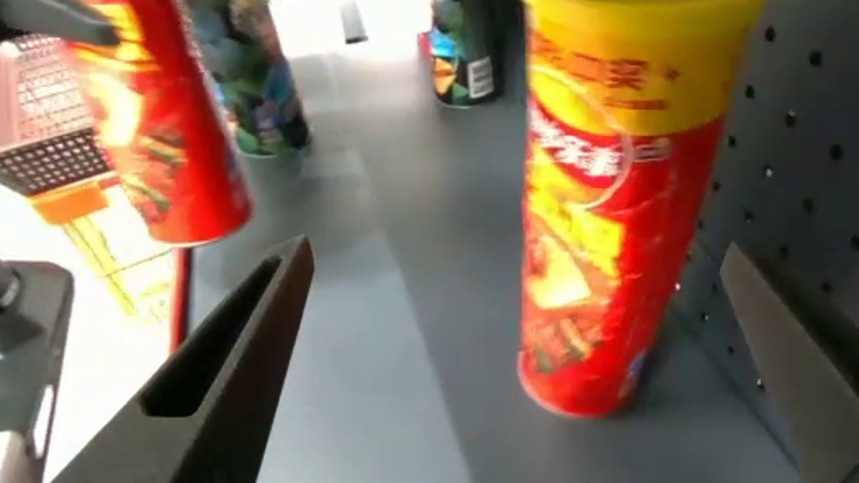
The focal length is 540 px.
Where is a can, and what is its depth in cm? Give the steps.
Pixel: (161, 131)
Endpoints: (96, 124), (204, 84)
Apparent size = sqrt((204 - 96)^2 + (124 - 84)^2) = 115 px
Actual size ≈ 5.6 cm
Depth = focal length * actual size / apparent size = 540 * 5.6 / 115 = 26.3 cm
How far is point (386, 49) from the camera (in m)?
0.610
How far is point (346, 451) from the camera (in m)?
0.286
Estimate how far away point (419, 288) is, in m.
0.362
